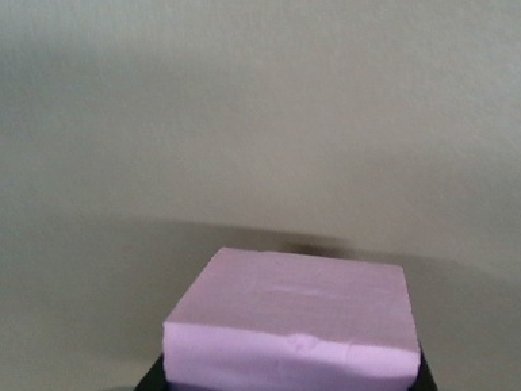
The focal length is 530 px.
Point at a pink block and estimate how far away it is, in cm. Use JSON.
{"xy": [292, 356], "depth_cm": 12.4}
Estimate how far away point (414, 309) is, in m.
0.221
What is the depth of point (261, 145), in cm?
20.9
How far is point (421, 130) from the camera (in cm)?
20.7
